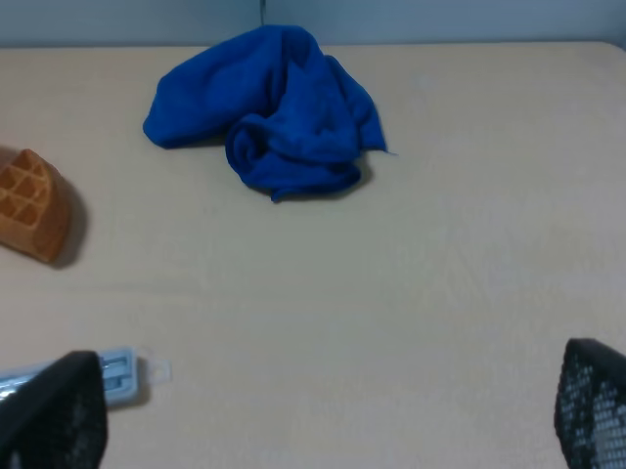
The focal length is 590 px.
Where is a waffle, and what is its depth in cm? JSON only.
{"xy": [32, 205], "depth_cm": 45.8}
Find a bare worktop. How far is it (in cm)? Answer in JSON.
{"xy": [440, 293], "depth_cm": 44.8}
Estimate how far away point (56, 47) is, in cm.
65.2
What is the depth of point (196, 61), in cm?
54.6
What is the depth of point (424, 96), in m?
0.599
